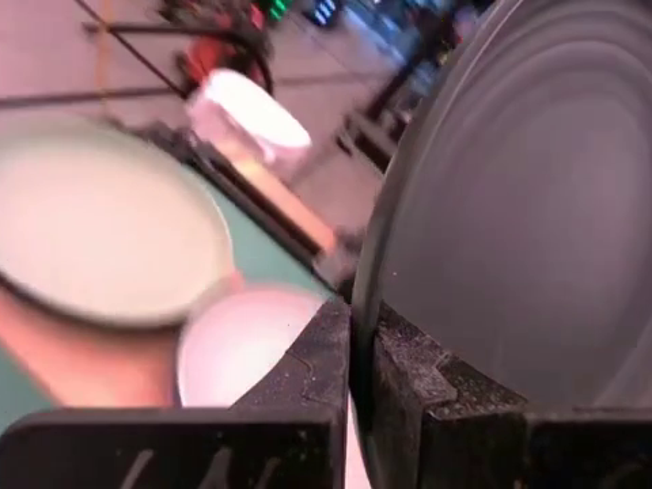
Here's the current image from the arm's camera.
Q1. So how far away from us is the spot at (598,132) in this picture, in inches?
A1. ~6 inches

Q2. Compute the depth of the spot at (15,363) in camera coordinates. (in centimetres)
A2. ~26 centimetres

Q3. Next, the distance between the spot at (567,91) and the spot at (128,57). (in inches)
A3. ~116 inches

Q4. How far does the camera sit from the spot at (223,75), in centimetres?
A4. ~169 centimetres

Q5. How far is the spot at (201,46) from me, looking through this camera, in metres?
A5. ~2.62 metres

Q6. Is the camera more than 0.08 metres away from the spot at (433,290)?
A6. yes

